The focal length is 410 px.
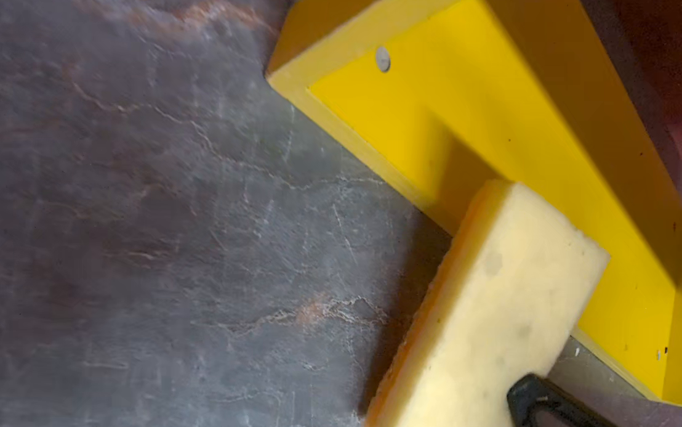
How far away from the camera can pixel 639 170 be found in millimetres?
418

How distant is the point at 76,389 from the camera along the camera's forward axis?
4.35 inches

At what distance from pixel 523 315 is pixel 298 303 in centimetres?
9.8

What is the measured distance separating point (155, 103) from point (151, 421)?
0.10 m

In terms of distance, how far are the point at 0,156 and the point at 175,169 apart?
5.0 centimetres

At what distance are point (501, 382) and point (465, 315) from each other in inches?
1.56

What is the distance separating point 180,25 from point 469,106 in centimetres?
15.3

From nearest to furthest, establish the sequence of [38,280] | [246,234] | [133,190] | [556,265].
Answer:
[38,280], [133,190], [246,234], [556,265]

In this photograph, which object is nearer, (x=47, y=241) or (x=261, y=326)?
(x=47, y=241)

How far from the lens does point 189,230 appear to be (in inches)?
5.52

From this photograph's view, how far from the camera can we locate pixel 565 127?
0.32 metres

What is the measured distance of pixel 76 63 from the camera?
122 mm

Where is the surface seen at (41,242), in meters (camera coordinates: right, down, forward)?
(-0.086, 0.007, 0.109)

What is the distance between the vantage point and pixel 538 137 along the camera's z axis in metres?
0.29

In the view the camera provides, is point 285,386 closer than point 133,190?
No

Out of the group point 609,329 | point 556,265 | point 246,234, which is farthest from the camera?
point 609,329

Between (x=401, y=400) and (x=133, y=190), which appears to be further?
(x=401, y=400)

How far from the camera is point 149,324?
0.13 metres

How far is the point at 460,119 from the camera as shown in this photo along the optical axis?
0.23 metres

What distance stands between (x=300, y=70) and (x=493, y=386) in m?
0.15

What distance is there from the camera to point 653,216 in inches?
17.23

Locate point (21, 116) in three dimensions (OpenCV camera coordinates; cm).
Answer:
(-9.0, -2.6, 11.0)

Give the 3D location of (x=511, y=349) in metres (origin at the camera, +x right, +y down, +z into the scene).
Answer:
(0.073, 0.057, 0.188)
